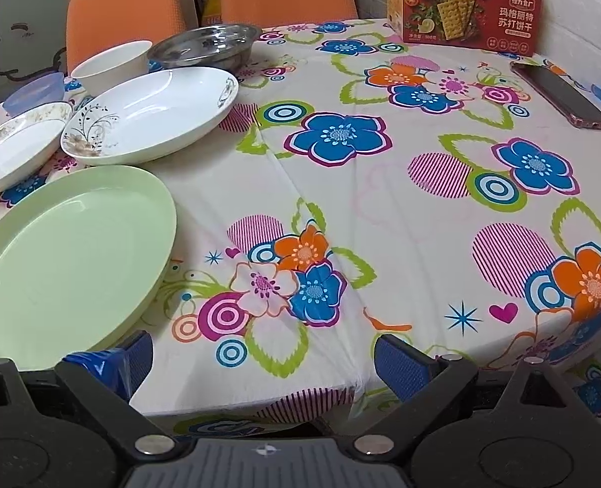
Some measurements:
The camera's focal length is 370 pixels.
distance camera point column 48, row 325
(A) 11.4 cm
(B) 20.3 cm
B
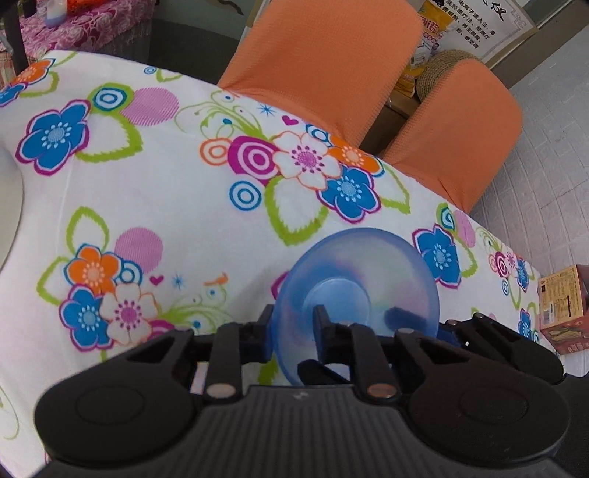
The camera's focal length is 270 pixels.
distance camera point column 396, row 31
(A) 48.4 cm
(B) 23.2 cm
A
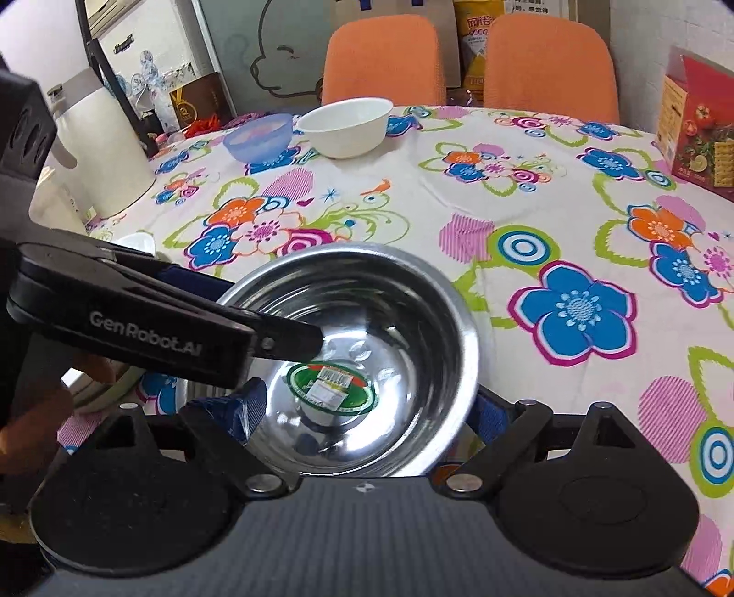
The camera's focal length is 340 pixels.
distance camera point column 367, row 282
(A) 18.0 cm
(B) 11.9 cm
A
